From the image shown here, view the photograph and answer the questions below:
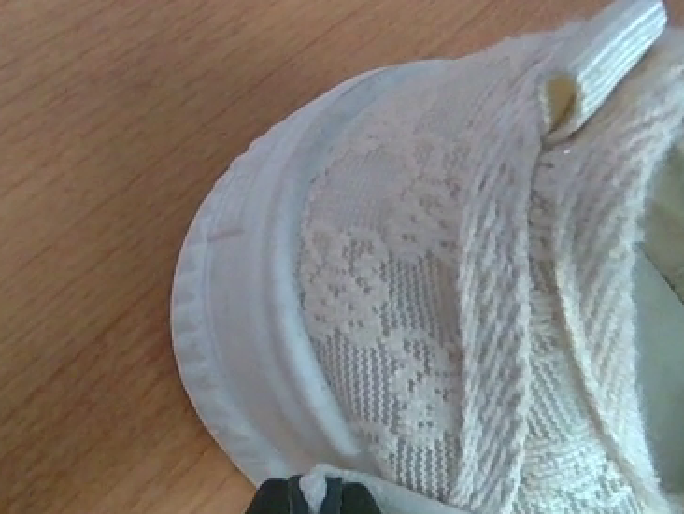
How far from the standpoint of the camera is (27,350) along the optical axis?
0.122m

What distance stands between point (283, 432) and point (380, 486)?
0.074 ft

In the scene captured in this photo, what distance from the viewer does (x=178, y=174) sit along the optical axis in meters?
0.139

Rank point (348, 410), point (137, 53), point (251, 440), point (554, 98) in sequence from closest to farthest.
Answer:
point (554, 98), point (348, 410), point (251, 440), point (137, 53)

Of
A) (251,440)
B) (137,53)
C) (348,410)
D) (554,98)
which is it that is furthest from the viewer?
(137,53)

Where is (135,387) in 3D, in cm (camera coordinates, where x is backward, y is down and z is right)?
(-12.8, 2.3, -3.7)

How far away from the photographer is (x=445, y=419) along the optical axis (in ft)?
0.285

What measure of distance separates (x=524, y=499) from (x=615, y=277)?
0.033 metres

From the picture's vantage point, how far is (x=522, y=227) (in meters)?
0.074

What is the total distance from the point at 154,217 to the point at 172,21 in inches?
1.63

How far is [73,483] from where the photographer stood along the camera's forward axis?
0.120 m

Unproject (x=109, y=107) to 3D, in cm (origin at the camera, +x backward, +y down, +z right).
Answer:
(-13.7, -2.8, -4.4)

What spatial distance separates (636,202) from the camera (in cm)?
6.9

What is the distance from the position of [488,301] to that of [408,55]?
0.336 feet

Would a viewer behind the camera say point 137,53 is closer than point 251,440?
No

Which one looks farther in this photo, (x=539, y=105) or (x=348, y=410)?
(x=348, y=410)

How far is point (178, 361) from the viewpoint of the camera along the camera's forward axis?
12.7 centimetres

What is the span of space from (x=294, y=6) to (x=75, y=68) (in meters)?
0.049

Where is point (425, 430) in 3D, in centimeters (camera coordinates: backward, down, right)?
(-8.8, 2.1, 1.0)

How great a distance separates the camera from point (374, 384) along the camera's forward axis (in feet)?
0.295

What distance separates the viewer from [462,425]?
0.280 feet

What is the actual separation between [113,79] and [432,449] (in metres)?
0.094

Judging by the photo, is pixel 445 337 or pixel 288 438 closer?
pixel 445 337
